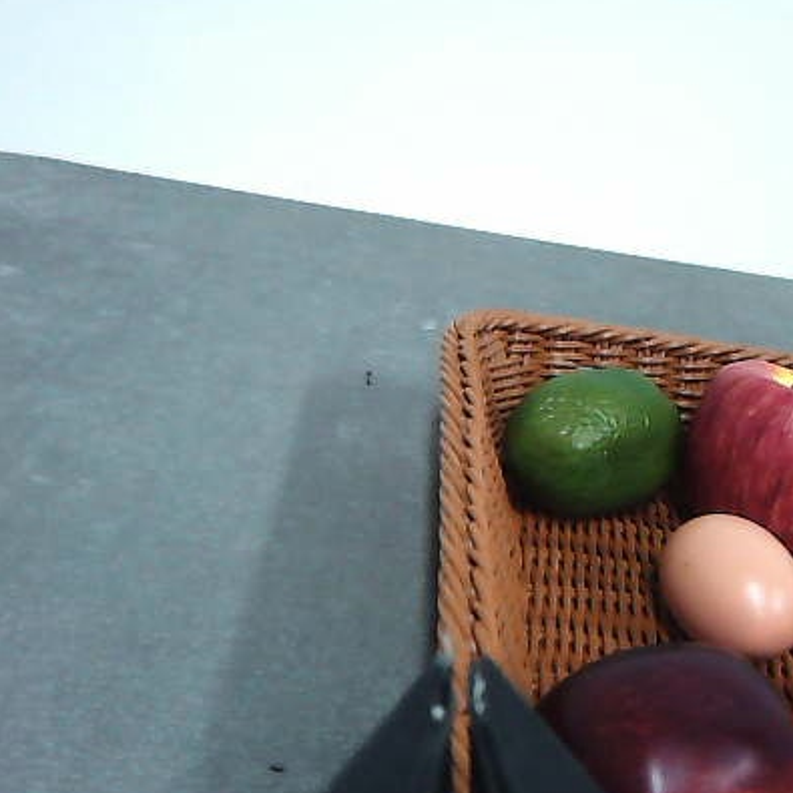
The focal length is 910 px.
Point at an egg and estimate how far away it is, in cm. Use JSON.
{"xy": [731, 585], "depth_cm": 29.4}
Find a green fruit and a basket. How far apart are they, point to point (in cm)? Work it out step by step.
Green fruit: pixel (593, 434), depth ≈ 33.9 cm
Basket: pixel (545, 595), depth ≈ 32.5 cm
Difference in the image plane ≈ 6.1 cm
Depth difference = 33.9 - 32.5 = 1.4 cm
Total distance = sqrt(difference in the image plane^2 + depth difference^2) = sqrt(6.1^2 + 1.4^2) = 6.3 cm
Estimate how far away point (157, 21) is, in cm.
64.3
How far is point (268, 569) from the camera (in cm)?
33.1
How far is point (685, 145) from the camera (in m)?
0.696
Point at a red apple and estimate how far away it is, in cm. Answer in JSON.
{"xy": [785, 440], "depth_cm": 33.3}
